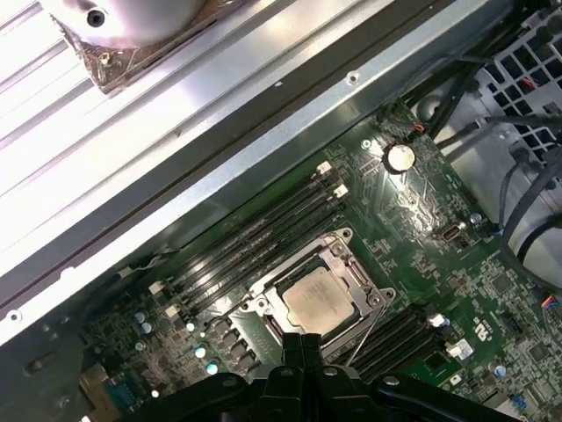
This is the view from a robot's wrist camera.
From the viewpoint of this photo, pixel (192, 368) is 260 millimeters away.
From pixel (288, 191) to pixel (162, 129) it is 122 millimeters.
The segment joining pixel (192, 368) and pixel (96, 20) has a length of 273 millimeters.
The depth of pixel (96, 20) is 261 millimeters.
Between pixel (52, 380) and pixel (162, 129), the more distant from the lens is pixel (162, 129).
